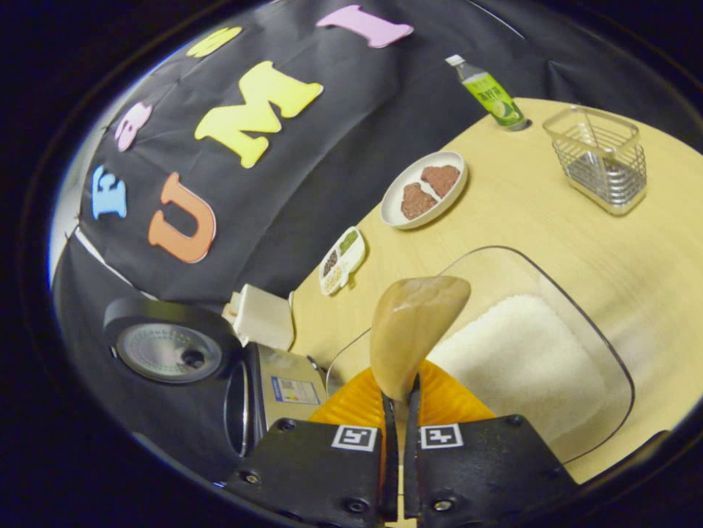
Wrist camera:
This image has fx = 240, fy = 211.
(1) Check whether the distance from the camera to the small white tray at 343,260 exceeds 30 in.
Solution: no
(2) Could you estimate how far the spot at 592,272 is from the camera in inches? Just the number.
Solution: 5.3
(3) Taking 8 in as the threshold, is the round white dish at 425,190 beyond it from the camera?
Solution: yes
